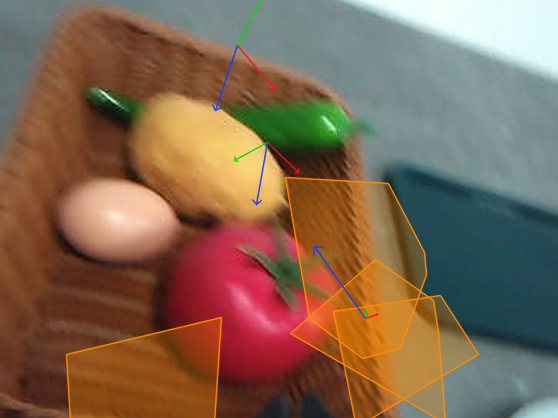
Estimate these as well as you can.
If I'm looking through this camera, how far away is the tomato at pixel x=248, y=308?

About 12.0 in.

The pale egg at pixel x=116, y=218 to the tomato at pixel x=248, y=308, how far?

About 3.5 in.

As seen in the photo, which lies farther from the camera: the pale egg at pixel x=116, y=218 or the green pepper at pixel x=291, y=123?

The green pepper.

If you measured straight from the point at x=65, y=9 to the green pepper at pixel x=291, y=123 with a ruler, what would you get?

About 8.4 in.

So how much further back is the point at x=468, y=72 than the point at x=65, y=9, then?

About 8.8 in.

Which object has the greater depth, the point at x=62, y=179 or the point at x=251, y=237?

The point at x=62, y=179.

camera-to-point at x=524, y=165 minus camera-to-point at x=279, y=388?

About 12.1 in.

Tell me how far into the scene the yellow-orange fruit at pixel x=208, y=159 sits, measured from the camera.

About 15.0 in.

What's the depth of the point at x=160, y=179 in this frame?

About 15.2 in.

